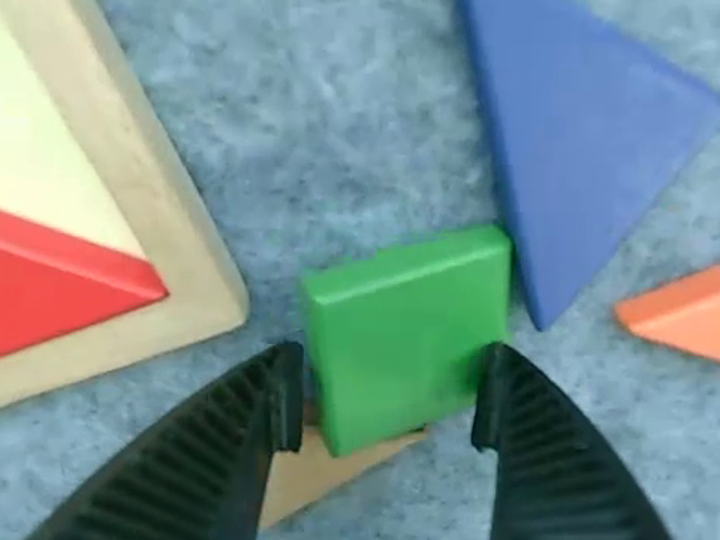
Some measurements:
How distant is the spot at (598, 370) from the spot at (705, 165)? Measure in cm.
It comes to 4.5 centimeters.
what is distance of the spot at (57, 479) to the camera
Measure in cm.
Estimated at 14.5 centimeters.
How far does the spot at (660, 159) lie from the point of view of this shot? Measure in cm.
It's about 10.0 centimeters away.
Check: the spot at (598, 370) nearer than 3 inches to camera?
no
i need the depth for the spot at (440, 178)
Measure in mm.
Estimated at 110 millimeters.
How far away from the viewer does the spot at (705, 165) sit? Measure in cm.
That's 11.0 centimeters.
